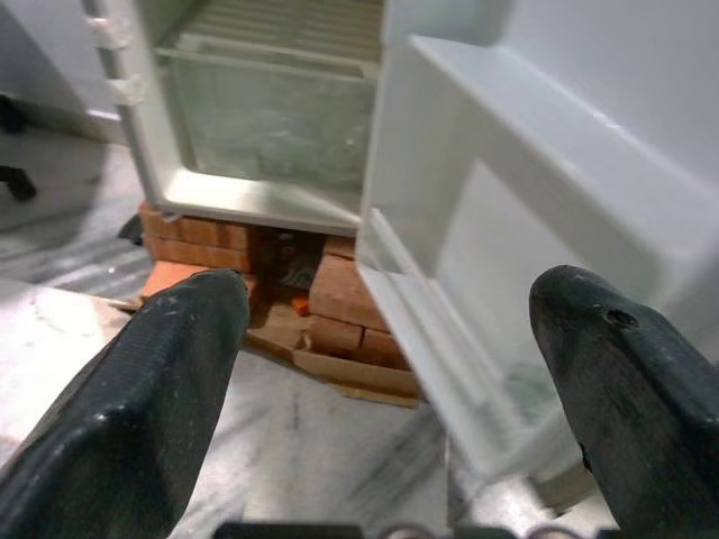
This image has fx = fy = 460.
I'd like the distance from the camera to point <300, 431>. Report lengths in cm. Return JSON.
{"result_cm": 78.1}
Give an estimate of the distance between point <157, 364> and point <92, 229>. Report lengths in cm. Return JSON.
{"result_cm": 112.1}
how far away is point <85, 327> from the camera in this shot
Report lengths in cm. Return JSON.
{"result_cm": 84.9}
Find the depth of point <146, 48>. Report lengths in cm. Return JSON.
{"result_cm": 63.3}
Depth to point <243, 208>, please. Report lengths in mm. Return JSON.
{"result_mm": 770}
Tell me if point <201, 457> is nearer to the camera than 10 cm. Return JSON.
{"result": true}
